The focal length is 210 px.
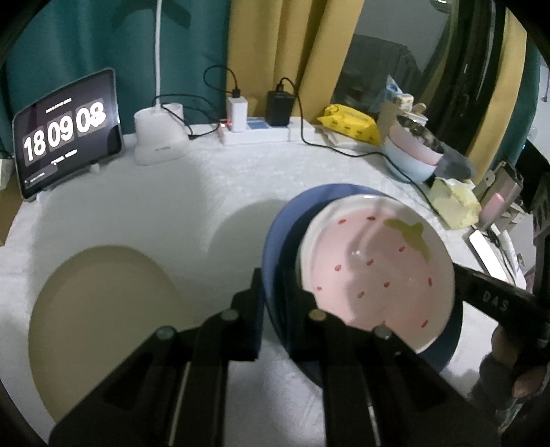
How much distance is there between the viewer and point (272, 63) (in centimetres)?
30.9

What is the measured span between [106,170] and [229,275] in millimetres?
290

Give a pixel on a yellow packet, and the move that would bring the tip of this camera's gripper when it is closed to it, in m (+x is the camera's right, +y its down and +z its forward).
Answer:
[351,124], offset (0.161, -0.237, 0.255)

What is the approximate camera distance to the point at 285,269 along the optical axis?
11.6 centimetres

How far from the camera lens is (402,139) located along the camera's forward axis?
0.296 m

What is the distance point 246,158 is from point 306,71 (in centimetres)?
22.5

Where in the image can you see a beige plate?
[99,316]

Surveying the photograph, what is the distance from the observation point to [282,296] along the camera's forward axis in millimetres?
111

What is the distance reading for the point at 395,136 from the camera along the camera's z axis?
0.310 m

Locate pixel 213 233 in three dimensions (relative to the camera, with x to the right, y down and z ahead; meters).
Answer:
(-0.066, 0.013, 0.227)

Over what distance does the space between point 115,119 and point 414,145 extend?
1.703 feet

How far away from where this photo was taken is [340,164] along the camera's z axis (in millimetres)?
365

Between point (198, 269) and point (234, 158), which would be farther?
point (234, 158)

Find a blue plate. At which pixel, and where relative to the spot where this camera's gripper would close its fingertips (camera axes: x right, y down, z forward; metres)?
(278, 237), offset (0.003, -0.025, -0.001)

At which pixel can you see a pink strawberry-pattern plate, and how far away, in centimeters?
[375,272], 16.6 centimeters

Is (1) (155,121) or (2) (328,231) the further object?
(1) (155,121)

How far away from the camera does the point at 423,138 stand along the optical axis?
325 millimetres

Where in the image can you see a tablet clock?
(68, 134)

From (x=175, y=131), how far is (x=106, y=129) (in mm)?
135

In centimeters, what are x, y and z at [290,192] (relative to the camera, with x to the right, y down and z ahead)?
(2.4, -4.0, 29.1)

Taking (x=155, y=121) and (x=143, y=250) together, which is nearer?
(x=143, y=250)

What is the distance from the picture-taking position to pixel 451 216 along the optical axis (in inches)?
10.71
